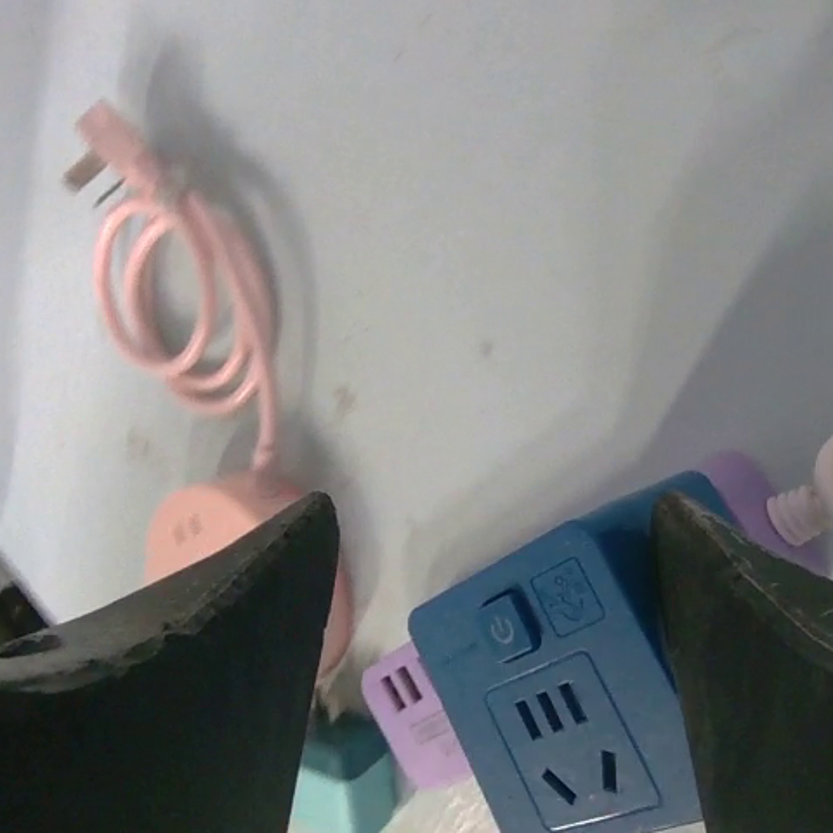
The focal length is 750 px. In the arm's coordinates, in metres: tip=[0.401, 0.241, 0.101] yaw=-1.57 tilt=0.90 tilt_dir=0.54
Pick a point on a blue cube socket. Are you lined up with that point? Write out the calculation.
Blue cube socket: at (570, 696)
Where the gripper would land if it went straight down: (663, 437)
Offset right in the picture ≈ 0.017 m, after correcting for the viewing angle (in raw pixels, the point is left of the landing spot)
Offset up in the picture ≈ -0.037 m
Picture right, in the arm's axes = (cos(yaw), sin(yaw)) = (cos(-1.57), sin(-1.57)) = (0.001, -1.000)
Picture up, in the arm's axes = (-sin(yaw), cos(yaw)) = (1.000, 0.001)
Move = offset right × picture right + offset up × picture up = 0.017 × (0.001, -1.000) + (-0.037) × (1.000, 0.001) = (-0.037, -0.017) m
New position = tip + move = (0.401, 0.241) + (-0.037, -0.017) = (0.364, 0.224) m
Distance to move = √((-0.037)² + (-0.017)²) = 0.041 m
Lined up (within 0.02 m)? 0.041 ≥ 0.02, so no
